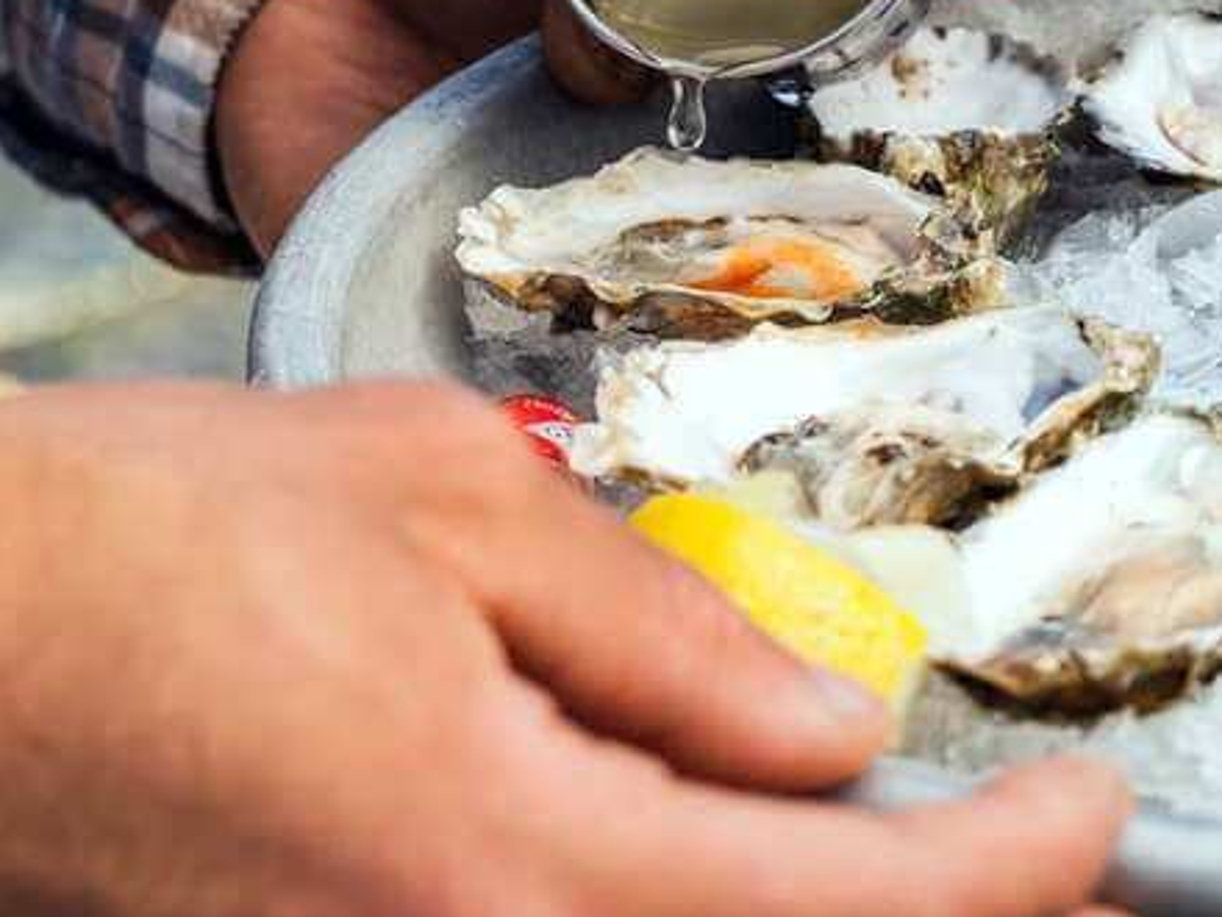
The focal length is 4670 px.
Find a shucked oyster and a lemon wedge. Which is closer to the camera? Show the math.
Shucked oyster: at (865, 409), depth ≈ 76.4 cm
Lemon wedge: at (790, 587), depth ≈ 68.2 cm
Depths: 68.2 < 76.4
Closer to the camera: lemon wedge
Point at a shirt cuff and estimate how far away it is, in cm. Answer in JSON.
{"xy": [237, 1], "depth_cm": 88.1}
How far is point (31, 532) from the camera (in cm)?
58.5
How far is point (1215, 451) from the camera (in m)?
0.754
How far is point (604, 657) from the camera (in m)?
0.600
